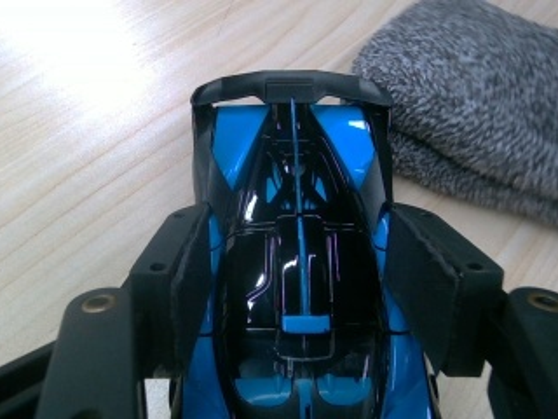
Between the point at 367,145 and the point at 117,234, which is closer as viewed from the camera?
the point at 367,145

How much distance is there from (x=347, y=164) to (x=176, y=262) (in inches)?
2.08

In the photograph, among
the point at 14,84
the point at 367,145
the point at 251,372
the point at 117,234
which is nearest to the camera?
the point at 251,372

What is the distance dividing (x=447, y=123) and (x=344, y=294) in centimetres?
8.2

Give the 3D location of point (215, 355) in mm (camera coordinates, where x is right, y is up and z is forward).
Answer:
(-14, -32, 82)

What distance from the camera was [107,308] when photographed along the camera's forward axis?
63mm

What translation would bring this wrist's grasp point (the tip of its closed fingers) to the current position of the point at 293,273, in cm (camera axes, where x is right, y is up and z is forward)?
(-0.2, -0.7, -2.8)

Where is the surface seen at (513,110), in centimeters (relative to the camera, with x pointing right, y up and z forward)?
(8.1, 3.4, 13.4)

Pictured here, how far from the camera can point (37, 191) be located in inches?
5.62

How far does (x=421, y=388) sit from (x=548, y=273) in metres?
0.082

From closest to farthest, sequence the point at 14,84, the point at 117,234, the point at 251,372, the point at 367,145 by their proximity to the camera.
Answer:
the point at 251,372 < the point at 367,145 < the point at 117,234 < the point at 14,84

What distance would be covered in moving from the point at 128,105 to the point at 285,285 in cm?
12.5

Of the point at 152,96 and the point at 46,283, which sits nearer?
the point at 46,283

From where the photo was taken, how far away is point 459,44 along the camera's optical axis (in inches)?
5.51

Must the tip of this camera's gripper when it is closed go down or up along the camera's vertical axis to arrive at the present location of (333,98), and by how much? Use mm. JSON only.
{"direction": "up", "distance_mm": 42}

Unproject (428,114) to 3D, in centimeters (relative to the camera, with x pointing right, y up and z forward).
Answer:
(5.3, 3.4, 13.6)

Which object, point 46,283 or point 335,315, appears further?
point 46,283

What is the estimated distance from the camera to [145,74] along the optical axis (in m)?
0.177

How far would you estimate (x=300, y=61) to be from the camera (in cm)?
18.7

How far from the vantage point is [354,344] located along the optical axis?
3.28 inches

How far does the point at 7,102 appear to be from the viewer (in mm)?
164

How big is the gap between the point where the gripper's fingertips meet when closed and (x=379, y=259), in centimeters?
2.8

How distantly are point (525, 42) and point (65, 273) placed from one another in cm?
18.3

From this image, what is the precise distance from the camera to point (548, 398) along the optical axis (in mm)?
50

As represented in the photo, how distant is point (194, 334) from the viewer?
7.8cm

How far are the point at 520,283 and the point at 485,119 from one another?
0.193 feet

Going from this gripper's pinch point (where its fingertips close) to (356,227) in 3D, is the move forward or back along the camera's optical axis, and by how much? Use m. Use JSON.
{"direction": "back", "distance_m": 0.019}
